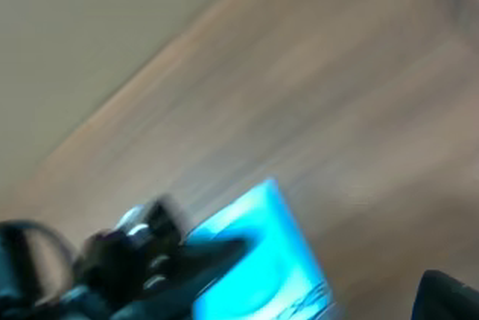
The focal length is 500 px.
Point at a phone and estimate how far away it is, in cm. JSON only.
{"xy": [266, 305], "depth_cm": 24.7}
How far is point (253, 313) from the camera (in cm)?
24.9
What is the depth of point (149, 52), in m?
0.682
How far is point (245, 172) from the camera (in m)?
0.516
